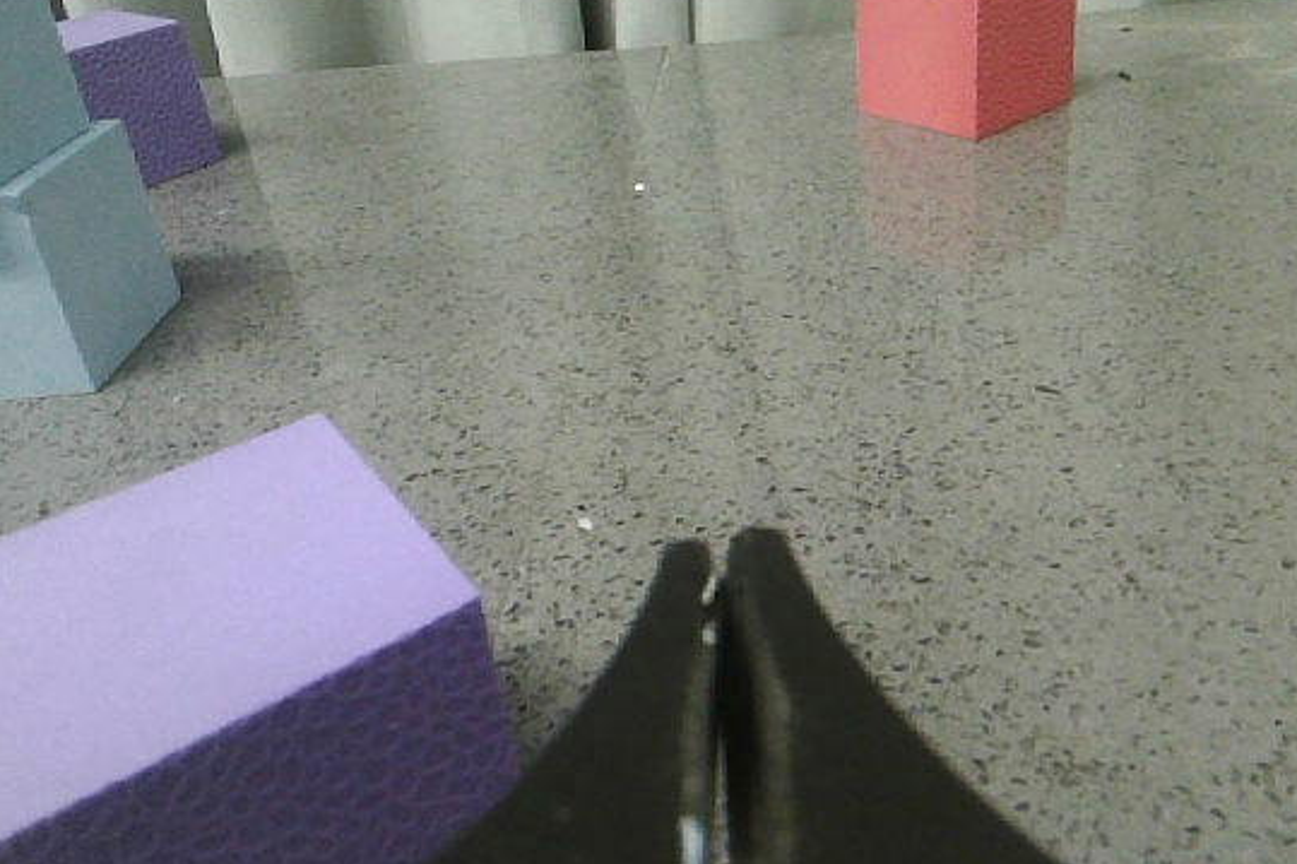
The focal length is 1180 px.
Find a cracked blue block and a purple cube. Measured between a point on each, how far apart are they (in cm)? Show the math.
Cracked blue block: pixel (68, 280), depth ≈ 32.8 cm
Purple cube: pixel (133, 58), depth ≈ 47.3 cm
Offset in the image plane ≈ 10.5 cm
Depth offset = 47.3 − 32.8 = 14.5 cm
Distance = √(offset in the image plane² + depth offset²) = √(10.5² + 14.5²) = 17.9 cm
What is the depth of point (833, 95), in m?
0.52
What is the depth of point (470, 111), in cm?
54.7
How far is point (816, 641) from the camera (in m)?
0.09
